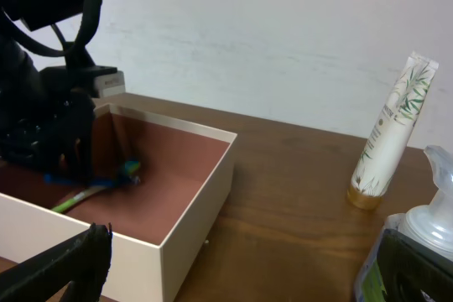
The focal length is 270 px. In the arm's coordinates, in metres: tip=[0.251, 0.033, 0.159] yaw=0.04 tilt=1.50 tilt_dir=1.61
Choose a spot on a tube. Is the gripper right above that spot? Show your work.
Tube: at (381, 155)
Spot straight below the gripper: below the image
Error right in the image ≈ 0.175 m
Error up in the image ≈ 0.226 m
Image right, in the arm's axes = (cos(yaw), sin(yaw)) = (cos(0.04), sin(0.04)) = (0.999, 0.040)
Image up, in the arm's axes = (-sin(yaw), cos(yaw)) = (-0.040, 0.999)
Move = error right × image right + error up × image up = 0.175 × (0.999, 0.040) + 0.226 × (-0.040, 0.999) = (0.166, 0.233) m
Goal = tip + move = (0.251, 0.033) + (0.166, 0.233) = (0.417, 0.266) m
Distance to move = √(0.166² + 0.233²) = 0.286 m
Lined up (within 0.02 m)? 0.286 ≥ 0.02, so no
